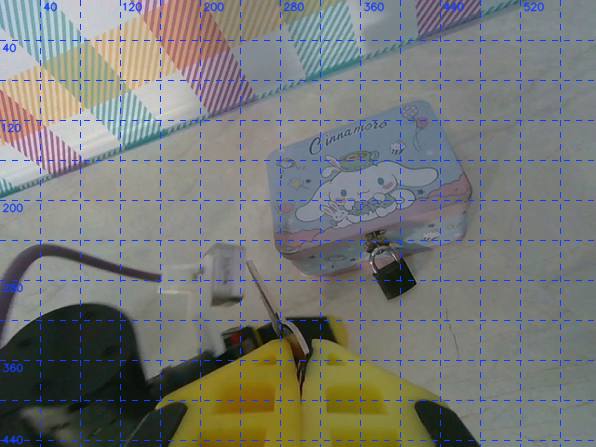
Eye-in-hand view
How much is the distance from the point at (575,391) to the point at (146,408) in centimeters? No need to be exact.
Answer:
30 centimeters
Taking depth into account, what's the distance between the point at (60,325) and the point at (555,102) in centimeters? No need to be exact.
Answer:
49 centimeters
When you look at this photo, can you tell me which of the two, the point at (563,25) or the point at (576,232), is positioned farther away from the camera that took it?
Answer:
The point at (563,25)
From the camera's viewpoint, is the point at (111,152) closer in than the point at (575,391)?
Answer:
No
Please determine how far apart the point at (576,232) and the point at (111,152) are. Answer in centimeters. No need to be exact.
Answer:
69 centimeters
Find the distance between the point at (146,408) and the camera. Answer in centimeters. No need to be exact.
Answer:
18 centimeters
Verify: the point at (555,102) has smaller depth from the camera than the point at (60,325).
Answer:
No
